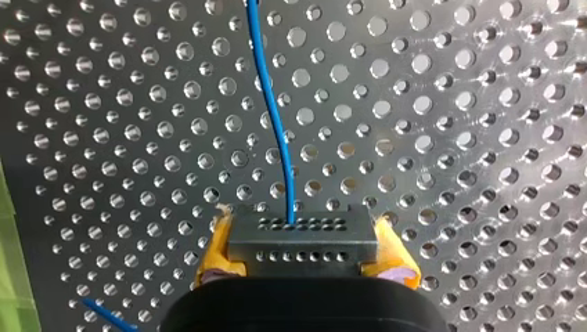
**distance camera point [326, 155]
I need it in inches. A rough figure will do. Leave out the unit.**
9

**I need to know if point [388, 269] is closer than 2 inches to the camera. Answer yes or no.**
No.

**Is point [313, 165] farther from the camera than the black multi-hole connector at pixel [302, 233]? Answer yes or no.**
Yes.

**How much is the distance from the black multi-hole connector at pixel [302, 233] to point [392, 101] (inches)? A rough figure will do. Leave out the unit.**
5

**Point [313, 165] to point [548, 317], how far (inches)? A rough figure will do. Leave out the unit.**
6

